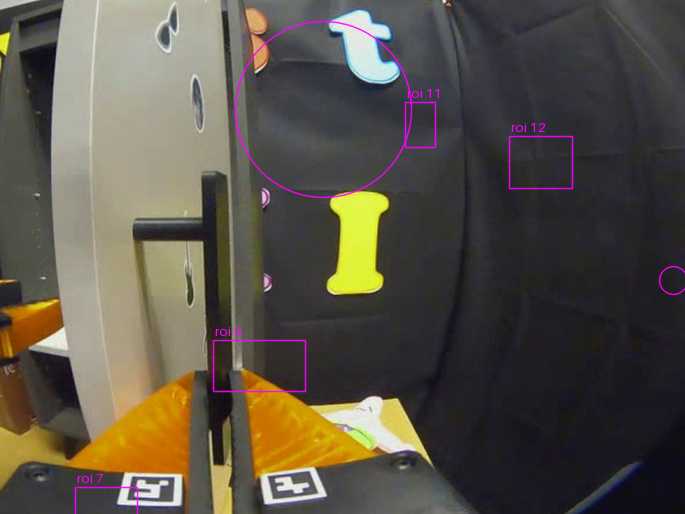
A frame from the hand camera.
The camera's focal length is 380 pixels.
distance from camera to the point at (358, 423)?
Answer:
659 mm
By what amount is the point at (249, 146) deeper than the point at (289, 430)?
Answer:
310 mm
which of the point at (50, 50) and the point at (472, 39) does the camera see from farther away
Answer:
the point at (472, 39)
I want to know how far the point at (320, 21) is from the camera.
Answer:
843 mm
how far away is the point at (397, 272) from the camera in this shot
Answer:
1021 mm
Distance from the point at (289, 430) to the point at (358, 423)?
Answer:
642 mm
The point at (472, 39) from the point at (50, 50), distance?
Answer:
1064 mm
